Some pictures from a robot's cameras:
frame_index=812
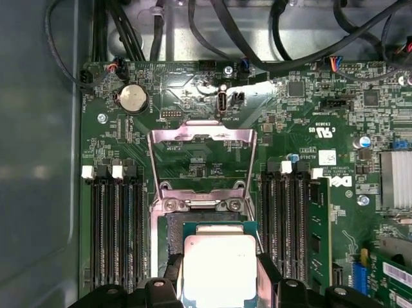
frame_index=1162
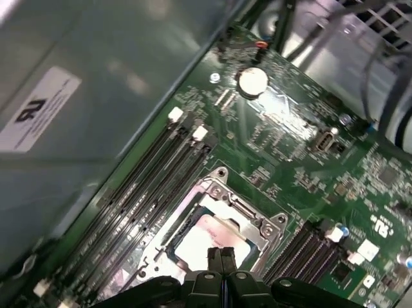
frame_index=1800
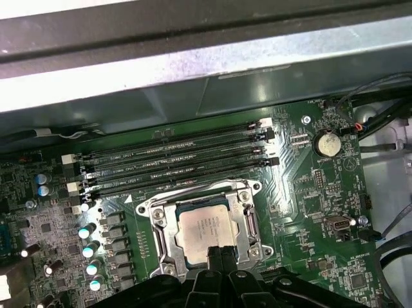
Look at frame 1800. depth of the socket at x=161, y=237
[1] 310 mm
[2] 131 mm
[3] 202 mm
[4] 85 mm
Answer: 3
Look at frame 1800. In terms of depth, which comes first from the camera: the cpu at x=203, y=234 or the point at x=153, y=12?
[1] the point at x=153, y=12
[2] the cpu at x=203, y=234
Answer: 1
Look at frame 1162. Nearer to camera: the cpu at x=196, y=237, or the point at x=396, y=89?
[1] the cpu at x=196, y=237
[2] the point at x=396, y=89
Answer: 2
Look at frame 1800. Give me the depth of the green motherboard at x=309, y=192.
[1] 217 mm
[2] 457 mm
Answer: 1
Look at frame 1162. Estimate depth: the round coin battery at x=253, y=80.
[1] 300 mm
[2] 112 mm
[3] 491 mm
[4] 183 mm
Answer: 4
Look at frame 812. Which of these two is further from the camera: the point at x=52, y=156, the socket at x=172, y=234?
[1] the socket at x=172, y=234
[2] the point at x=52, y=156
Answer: 1
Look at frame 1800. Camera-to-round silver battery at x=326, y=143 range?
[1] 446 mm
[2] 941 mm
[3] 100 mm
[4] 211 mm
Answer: 4
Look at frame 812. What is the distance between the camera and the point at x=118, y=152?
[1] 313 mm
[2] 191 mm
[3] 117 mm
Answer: 2
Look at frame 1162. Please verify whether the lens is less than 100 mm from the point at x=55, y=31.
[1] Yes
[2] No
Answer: 1
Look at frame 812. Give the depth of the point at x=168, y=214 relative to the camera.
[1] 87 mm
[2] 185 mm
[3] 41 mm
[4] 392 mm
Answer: 2
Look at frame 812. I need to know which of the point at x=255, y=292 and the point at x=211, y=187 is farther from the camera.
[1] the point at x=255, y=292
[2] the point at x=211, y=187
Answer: 2
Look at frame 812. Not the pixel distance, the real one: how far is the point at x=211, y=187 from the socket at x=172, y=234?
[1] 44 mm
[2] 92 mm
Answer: 1
